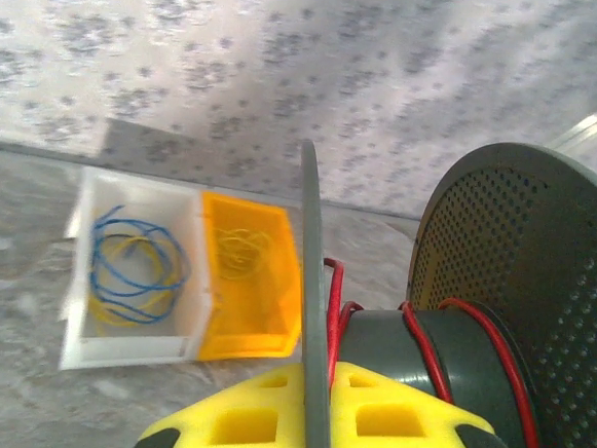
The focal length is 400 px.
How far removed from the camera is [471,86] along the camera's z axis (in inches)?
22.30

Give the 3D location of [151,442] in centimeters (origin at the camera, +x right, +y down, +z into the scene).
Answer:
(-2.2, 3.3, 6.0)

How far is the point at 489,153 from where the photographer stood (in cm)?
13.3

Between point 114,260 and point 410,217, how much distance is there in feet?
2.154

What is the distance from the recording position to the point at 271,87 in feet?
1.568

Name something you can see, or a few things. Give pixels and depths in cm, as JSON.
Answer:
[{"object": "patterned wall", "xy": [282, 68], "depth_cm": 45.6}, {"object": "white bin", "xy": [127, 267], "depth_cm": 44.2}, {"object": "orange bin", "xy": [246, 277], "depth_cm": 53.0}]

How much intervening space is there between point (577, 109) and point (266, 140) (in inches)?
21.95

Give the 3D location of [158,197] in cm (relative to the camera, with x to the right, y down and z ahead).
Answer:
(-15.3, -2.9, 44.6)

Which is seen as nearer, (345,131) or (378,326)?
(378,326)

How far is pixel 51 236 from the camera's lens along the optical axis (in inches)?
16.53

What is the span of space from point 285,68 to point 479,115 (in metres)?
0.349

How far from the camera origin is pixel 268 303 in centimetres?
51.7

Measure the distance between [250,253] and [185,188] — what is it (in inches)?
4.40

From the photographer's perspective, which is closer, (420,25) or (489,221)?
(489,221)

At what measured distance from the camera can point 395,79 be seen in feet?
1.699

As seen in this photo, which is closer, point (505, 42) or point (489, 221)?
point (489, 221)

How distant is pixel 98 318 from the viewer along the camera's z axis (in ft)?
1.278

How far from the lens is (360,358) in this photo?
11.7cm
